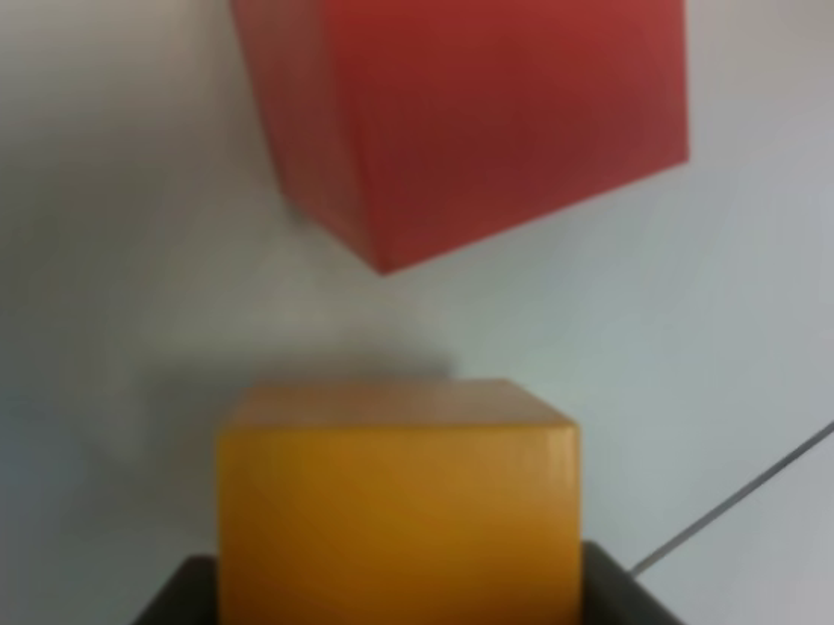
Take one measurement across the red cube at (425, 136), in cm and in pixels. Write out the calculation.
Actual size ≈ 5.4 cm
Edge pixels: (267, 136), (687, 136)
Size in the image = 687 - 267 = 420 px
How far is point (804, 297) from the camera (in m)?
0.183
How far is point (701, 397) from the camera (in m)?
0.184
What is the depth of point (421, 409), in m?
0.115
